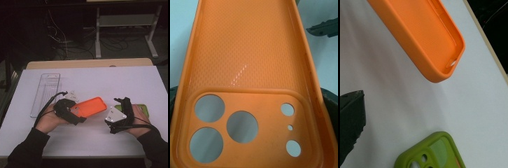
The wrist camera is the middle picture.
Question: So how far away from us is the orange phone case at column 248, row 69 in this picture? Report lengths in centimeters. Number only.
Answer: 9.7

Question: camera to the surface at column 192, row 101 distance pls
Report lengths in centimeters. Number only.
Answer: 7.9

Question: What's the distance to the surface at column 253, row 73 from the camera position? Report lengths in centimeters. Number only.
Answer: 9.6

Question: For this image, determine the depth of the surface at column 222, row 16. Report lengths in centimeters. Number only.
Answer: 13.0

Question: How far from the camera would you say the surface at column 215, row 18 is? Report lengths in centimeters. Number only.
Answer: 12.6

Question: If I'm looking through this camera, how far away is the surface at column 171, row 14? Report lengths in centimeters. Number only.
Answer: 19.2

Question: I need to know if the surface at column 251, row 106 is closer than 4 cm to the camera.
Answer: nope

